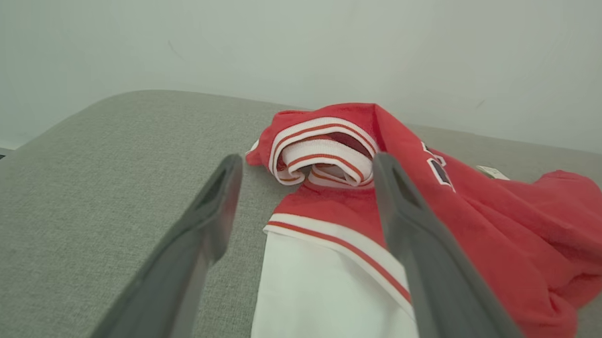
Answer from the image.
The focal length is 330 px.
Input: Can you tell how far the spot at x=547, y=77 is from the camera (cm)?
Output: Looks like 56.4 centimeters.
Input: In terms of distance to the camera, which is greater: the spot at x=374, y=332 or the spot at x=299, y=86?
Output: The spot at x=299, y=86 is deeper.
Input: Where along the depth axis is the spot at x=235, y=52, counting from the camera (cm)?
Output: About 59.3 centimeters from the camera.
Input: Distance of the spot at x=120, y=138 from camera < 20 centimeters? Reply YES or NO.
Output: NO
